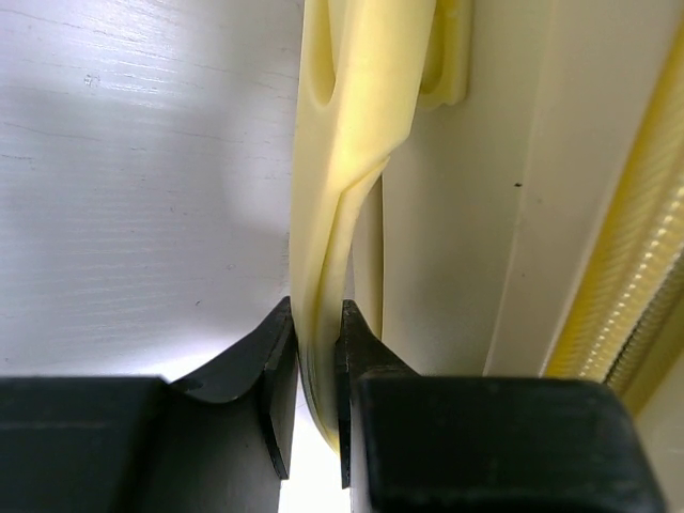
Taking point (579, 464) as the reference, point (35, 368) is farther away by 12.3cm.
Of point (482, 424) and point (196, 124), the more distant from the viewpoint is point (196, 124).
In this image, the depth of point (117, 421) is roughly 3.3cm.
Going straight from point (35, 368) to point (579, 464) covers 18.0cm.
